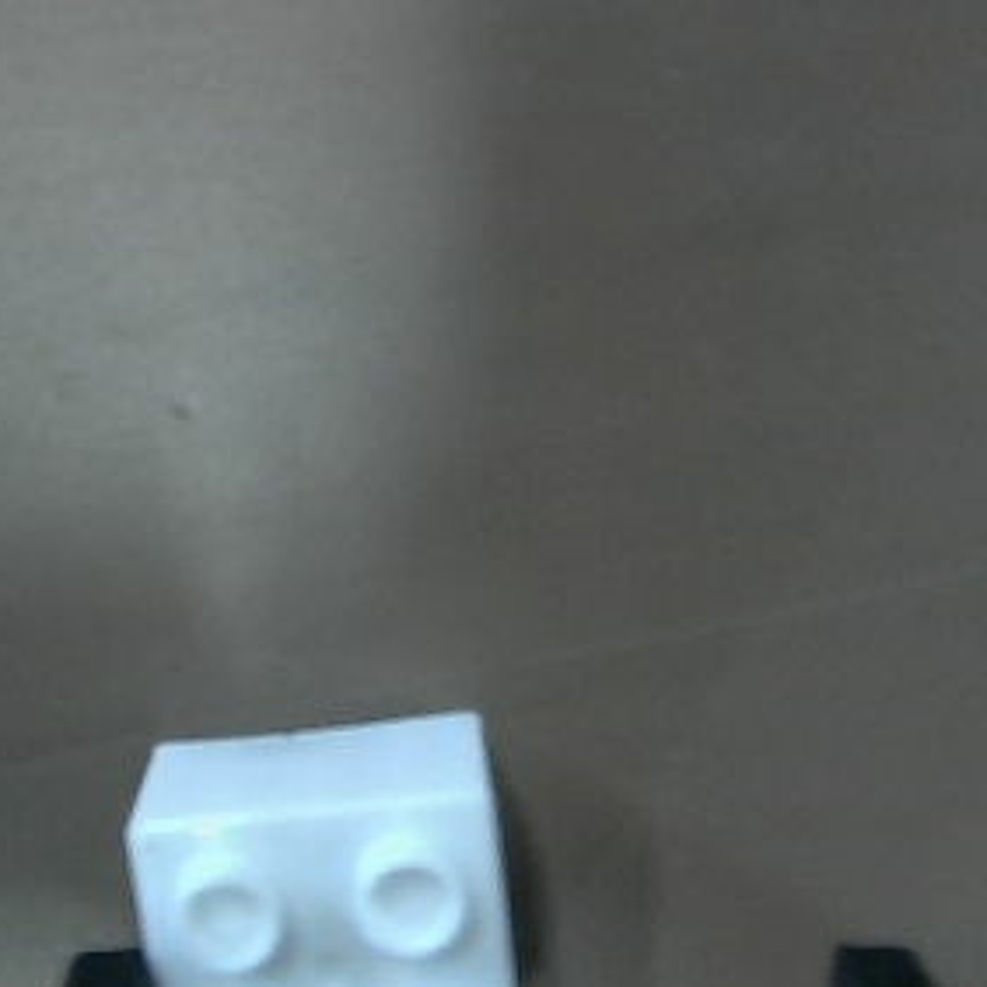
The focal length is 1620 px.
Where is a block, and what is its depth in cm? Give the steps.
Position in the image: (320, 866)
Opposite edges: (149, 951), (504, 914)
Span in pixels = sqrt((504 - 149)^2 + (951 - 914)^2) = 357 px
Actual span: about 3.2 cm
Depth = focal length * actual span / span in pixels = 1620 * 3.2 / 357 = 14.5 cm
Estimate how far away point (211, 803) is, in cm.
14.7
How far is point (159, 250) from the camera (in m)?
0.154
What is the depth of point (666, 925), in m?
0.167
